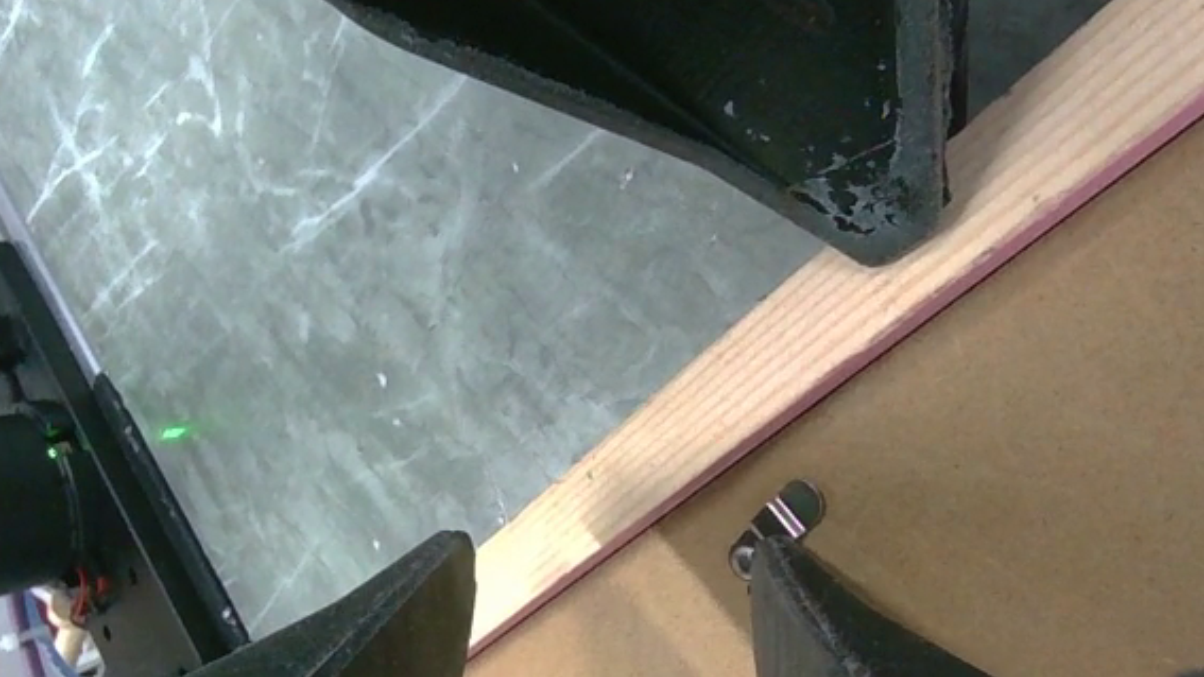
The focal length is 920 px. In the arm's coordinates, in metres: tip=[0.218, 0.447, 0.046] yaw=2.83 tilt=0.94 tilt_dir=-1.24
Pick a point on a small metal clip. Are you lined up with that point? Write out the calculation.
Small metal clip: pixel (790, 516)
Going straight down, the gripper lands at: (687, 529)
Offset right in the picture ≈ 0.021 m
Offset up in the picture ≈ 0.006 m
Picture right, in the arm's axes = (cos(yaw), sin(yaw)) = (cos(2.83), sin(2.83)) = (-0.952, 0.307)
Picture up, in the arm's axes = (-sin(yaw), cos(yaw)) = (-0.307, -0.952)
Move = offset right × picture right + offset up × picture up = 0.021 × (-0.952, 0.307) + 0.006 × (-0.307, -0.952) = (-0.022, 0.001) m
Goal = tip + move = (0.218, 0.447) + (-0.022, 0.001) = (0.196, 0.448) m
Distance to move = √((-0.022)² + 0.001²) = 0.022 m
Lined up (within 0.02 m)? 0.022 ≥ 0.02, so no
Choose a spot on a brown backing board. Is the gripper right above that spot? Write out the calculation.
Brown backing board: pixel (1171, 470)
Going straight down, the gripper lands at: (687, 529)
Offset right in the picture ≈ 0.075 m
Offset up in the picture ≈ 0.020 m
Picture right, in the arm's axes = (cos(yaw), sin(yaw)) = (cos(2.83), sin(2.83)) = (-0.952, 0.307)
Picture up, in the arm's axes = (-sin(yaw), cos(yaw)) = (-0.307, -0.952)
Move = offset right × picture right + offset up × picture up = 0.075 × (-0.952, 0.307) + 0.020 × (-0.307, -0.952) = (-0.078, 0.004) m
Goal = tip + move = (0.218, 0.447) + (-0.078, 0.004) = (0.140, 0.451) m
Distance to move = √((-0.078)² + 0.004²) = 0.078 m
Lined up (within 0.02 m)? 0.078 ≥ 0.02, so no
